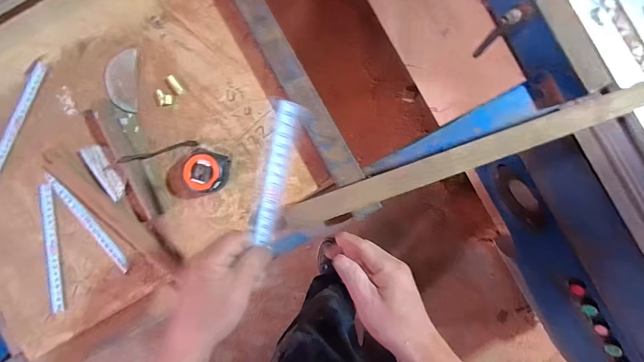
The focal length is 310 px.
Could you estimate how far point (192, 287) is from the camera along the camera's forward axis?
0.957ft

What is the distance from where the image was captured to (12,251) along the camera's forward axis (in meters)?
0.485

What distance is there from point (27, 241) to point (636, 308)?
1.077m

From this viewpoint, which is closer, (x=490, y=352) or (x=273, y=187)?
(x=273, y=187)

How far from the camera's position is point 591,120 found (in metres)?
0.398

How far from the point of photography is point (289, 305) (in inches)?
49.63

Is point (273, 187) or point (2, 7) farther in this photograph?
point (2, 7)

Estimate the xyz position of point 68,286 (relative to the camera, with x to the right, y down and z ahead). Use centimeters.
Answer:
(-38.6, 16.1, 47.2)

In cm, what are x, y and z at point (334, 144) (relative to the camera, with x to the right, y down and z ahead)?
(1.8, -5.2, 43.9)

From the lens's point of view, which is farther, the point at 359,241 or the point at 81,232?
the point at 81,232

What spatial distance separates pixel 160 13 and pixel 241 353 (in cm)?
124.2

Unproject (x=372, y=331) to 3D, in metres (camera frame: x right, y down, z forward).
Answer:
(0.049, 0.145, 0.299)

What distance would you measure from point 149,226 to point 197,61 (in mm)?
264

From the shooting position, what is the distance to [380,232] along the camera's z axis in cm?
134.0

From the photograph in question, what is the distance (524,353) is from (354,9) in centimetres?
154.8

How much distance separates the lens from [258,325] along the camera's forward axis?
125.6 cm

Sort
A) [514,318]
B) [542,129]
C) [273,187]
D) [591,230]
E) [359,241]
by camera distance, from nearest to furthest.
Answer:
[273,187] < [359,241] < [542,129] < [591,230] < [514,318]

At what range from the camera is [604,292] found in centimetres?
61.2

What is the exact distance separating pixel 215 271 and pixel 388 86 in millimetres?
1122

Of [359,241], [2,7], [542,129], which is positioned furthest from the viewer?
[2,7]

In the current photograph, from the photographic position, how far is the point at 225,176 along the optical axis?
0.455 meters

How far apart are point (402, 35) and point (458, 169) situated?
2.637 ft

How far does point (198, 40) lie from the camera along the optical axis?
47.7 cm
